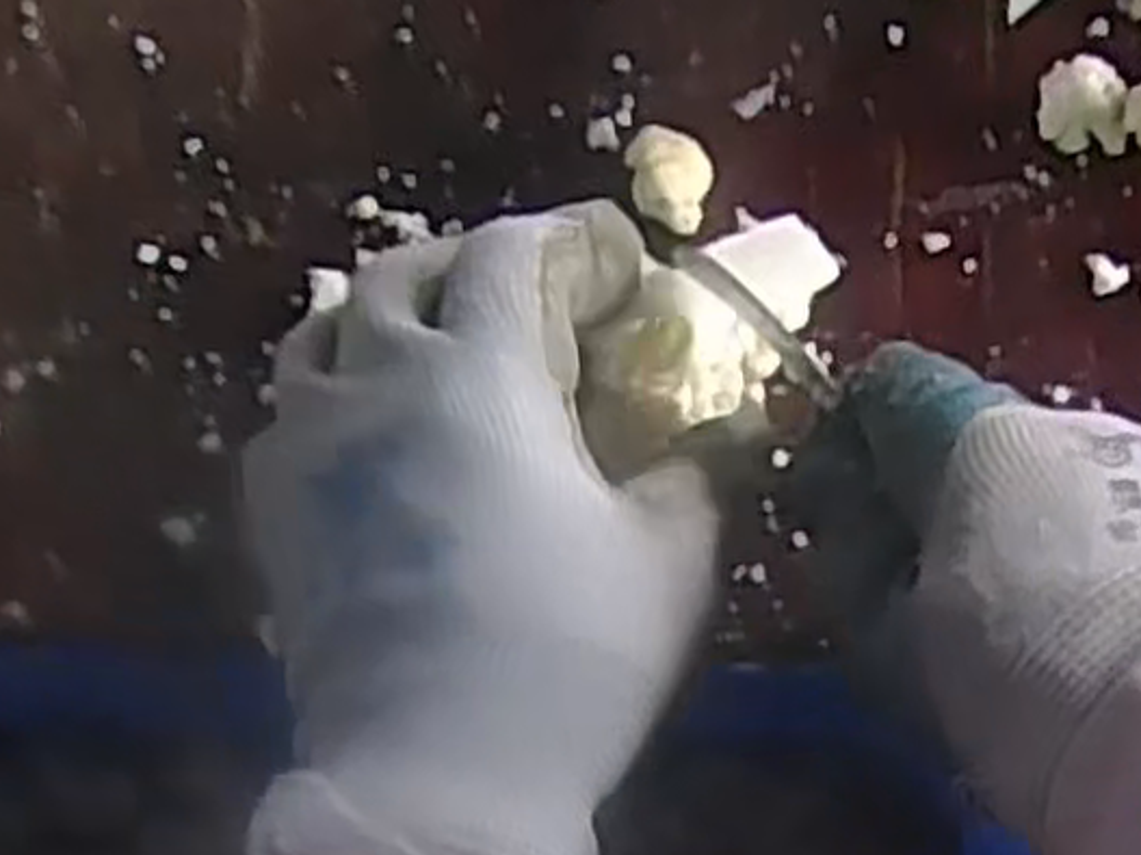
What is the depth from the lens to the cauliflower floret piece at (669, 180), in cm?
39.8
